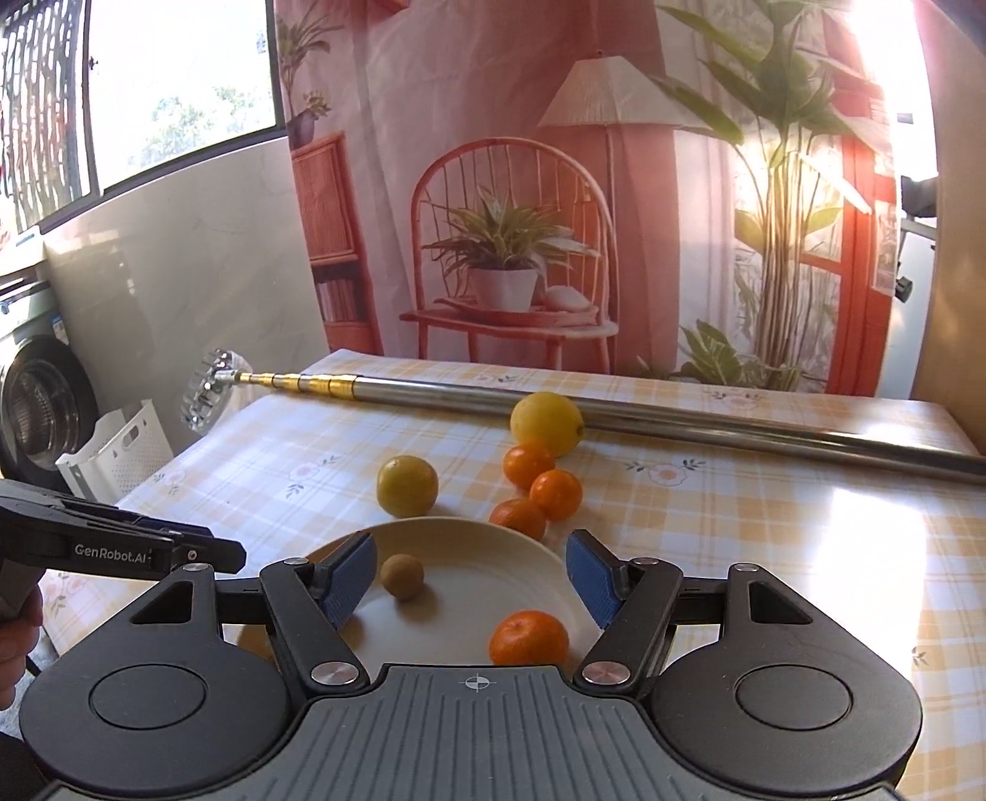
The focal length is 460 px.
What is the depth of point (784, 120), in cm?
44.7
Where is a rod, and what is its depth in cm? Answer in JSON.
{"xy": [604, 415], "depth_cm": 40.1}
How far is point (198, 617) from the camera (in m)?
0.07
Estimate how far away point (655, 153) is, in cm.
58.6
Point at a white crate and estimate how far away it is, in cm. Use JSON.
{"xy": [124, 451], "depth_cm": 95.7}
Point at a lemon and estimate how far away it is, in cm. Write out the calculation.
Position in the image: (546, 418)
Edges: (513, 409), (582, 434)
Size in the image = sqrt((582 - 513)^2 + (434 - 409)^2) = 73 px
Actual size: about 6.0 cm
Distance = focal length * actual size / size in the image = 460 * 6.0 / 73 = 37.8 cm
